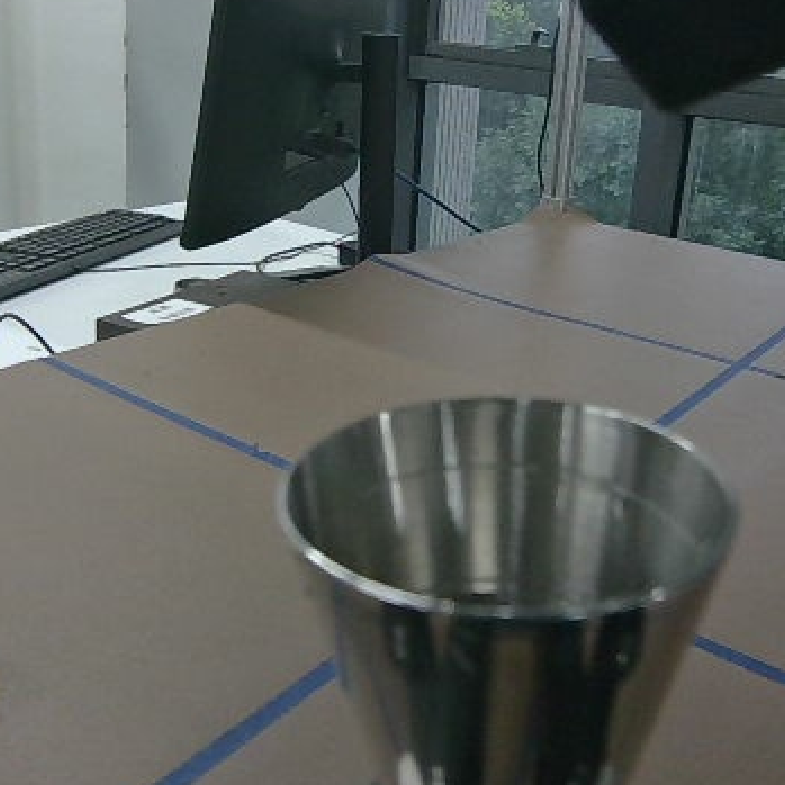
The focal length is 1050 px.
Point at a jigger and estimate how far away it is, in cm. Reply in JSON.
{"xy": [513, 554], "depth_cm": 14.1}
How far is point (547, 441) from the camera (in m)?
0.148
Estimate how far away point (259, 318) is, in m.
0.912
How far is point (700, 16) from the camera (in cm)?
11.4
